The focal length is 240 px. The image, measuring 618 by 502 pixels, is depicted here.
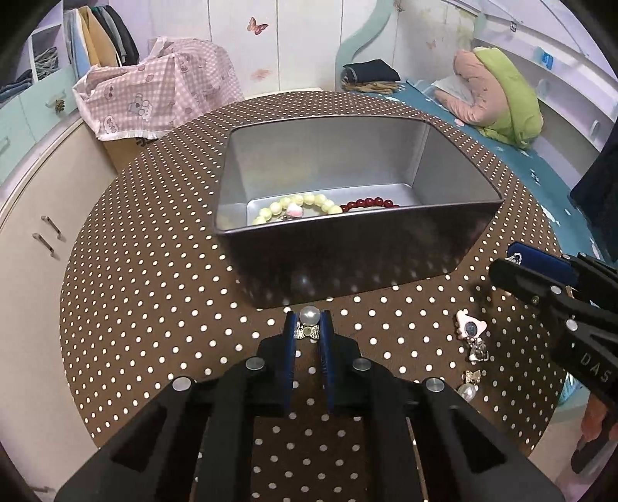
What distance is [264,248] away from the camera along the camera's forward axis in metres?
0.092

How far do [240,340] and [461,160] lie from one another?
0.577 feet

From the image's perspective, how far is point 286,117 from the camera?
29.2cm

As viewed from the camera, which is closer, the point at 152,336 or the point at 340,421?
the point at 340,421

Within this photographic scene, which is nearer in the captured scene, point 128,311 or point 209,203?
point 128,311

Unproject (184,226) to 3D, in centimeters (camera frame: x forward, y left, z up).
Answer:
(17.9, 10.5, 2.7)

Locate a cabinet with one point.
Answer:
[27,216]

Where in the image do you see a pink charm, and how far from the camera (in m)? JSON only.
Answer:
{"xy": [469, 328], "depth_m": 0.119}

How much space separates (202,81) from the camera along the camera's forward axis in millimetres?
708

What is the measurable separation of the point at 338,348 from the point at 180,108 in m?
0.890

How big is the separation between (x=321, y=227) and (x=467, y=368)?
0.404 ft

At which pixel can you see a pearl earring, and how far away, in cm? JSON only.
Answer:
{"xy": [309, 317], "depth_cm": 12.5}

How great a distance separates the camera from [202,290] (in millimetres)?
147

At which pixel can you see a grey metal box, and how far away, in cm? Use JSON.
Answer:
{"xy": [456, 170], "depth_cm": 12.9}

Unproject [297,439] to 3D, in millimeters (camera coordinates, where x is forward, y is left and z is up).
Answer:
(97, 6, -92)

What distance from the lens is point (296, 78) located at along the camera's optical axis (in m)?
1.256

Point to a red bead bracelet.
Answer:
(371, 203)

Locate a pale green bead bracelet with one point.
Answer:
(297, 205)

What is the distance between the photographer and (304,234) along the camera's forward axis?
90 millimetres

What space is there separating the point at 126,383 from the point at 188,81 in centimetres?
92.9

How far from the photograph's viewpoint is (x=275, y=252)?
9.5cm

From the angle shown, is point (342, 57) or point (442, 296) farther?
point (342, 57)

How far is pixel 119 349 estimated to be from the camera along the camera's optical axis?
118mm
